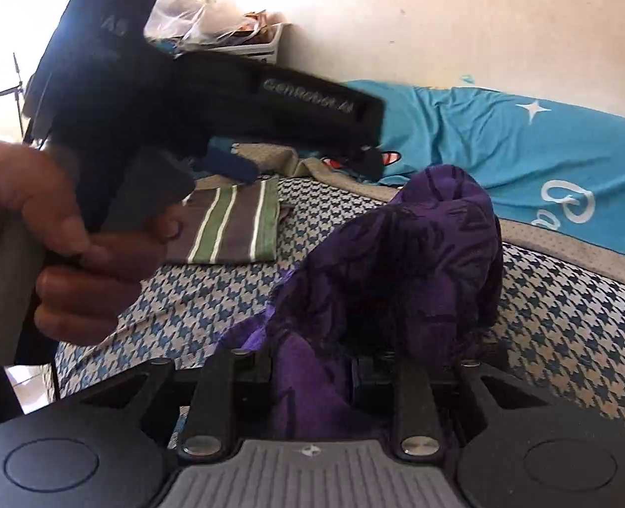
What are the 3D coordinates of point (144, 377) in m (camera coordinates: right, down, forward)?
(-0.041, 0.030, 0.080)

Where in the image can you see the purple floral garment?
[413, 262]

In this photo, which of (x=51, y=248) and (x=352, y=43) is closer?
(x=51, y=248)

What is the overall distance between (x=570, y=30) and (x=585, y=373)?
45.3 cm

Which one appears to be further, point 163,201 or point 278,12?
point 278,12

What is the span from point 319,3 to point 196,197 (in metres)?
0.519

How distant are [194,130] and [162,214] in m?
0.041

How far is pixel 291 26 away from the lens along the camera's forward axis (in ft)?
2.555

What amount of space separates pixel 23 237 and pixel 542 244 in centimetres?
47.1

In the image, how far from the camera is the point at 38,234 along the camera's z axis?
0.103 meters

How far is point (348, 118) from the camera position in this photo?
13.2 cm

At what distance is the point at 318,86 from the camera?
12.7 cm

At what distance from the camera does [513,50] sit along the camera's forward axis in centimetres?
44.1

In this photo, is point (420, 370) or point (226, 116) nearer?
point (420, 370)

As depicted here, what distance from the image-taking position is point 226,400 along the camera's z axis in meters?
0.071

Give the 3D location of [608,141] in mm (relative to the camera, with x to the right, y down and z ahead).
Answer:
(356, -133, 326)

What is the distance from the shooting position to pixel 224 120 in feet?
0.425

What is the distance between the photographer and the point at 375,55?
643 millimetres
